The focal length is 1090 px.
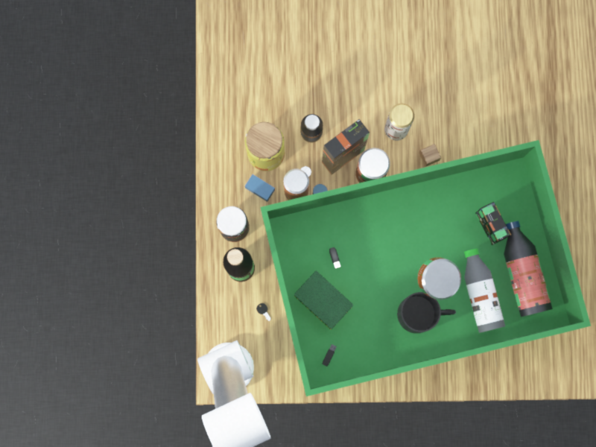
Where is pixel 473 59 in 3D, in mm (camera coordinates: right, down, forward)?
(391, -364, 2431)

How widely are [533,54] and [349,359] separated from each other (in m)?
0.792

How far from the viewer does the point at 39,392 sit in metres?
3.168

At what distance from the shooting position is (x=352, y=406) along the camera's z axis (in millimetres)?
3163

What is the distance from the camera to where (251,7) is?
8.030 ft

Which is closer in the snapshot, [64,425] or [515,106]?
[515,106]

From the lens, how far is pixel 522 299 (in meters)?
2.299

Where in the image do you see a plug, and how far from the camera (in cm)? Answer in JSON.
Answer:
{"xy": [334, 257], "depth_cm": 235.9}

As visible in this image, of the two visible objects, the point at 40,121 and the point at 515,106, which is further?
the point at 40,121

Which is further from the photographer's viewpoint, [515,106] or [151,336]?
[151,336]

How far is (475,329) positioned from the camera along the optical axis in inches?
92.39

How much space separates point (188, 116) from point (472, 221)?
119.0 centimetres

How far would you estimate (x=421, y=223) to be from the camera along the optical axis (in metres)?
2.378

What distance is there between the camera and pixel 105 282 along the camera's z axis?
10.537 feet

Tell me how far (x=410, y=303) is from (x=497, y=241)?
8.99 inches

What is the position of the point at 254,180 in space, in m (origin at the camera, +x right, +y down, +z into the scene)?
(-0.094, -0.093, 2.366)

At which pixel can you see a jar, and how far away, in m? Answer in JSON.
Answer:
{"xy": [232, 223], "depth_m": 2.269}

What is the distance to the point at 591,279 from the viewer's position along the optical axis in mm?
2364

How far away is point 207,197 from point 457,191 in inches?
21.51
